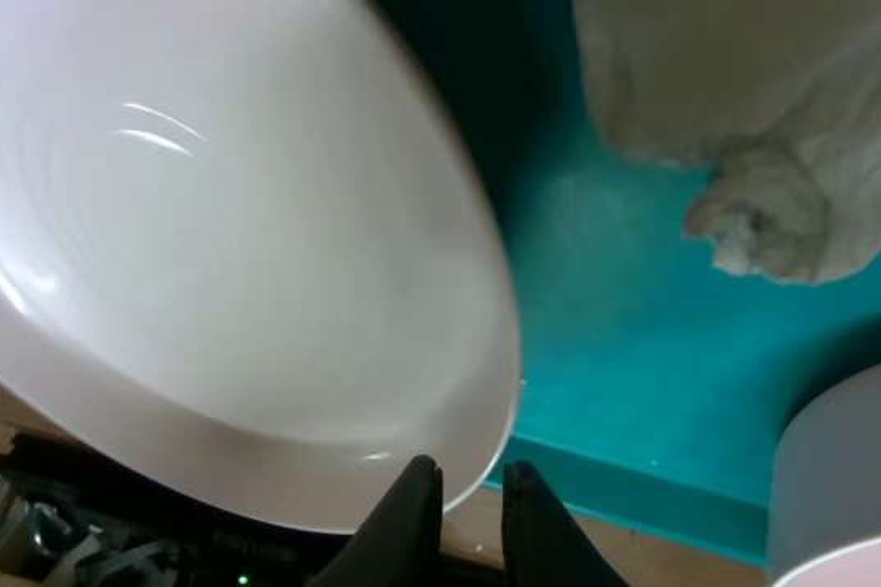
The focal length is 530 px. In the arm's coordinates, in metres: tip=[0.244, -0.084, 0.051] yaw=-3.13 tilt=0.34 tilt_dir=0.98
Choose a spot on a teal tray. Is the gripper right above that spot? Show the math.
Teal tray: at (684, 353)
Going straight down, the gripper lands at: (515, 278)
Gap right in the picture ≈ 0.047 m
Gap up in the picture ≈ -0.018 m
Picture right, in the arm's axes = (cos(yaw), sin(yaw)) = (cos(-3.13), sin(-3.13)) = (-1.000, -0.012)
Picture up, in the arm's axes = (-sin(yaw), cos(yaw)) = (0.012, -1.000)
Move = gap right × picture right + gap up × picture up = 0.047 × (-1.000, -0.012) + (-0.018) × (0.012, -1.000) = (-0.047, 0.017) m
Target = tip + move = (0.244, -0.084) + (-0.047, 0.017) = (0.197, -0.067) m
Distance to move = √((-0.047)² + 0.017²) = 0.050 m
Lined up (within 0.02 m)? 0.050 ≥ 0.02, so no
